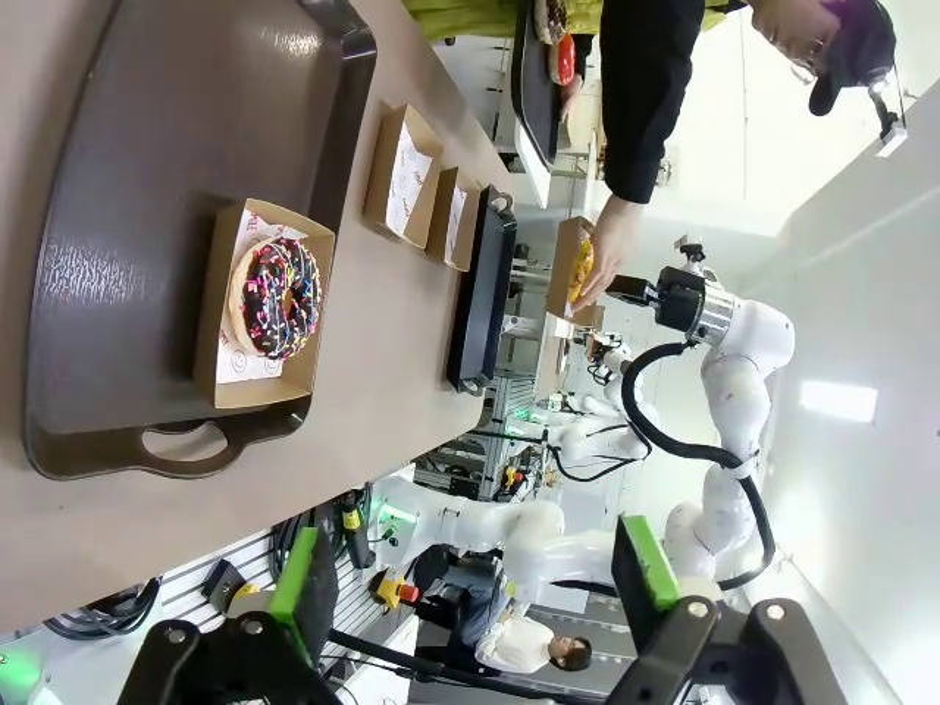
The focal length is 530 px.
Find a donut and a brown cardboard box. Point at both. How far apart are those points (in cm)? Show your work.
Donut: pixel (275, 293), depth ≈ 37.0 cm
Brown cardboard box: pixel (451, 179), depth ≈ 72.9 cm
Gap across the image ≈ 23.8 cm
Depth gap = 72.9 - 37.0 = 35.9 cm
Straight-line distance = √(gap across the image² + depth gap²) = √(23.8² + 35.9²) = 43.1 cm
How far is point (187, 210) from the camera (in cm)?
31.3
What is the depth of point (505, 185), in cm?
113.8
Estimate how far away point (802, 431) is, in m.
3.082
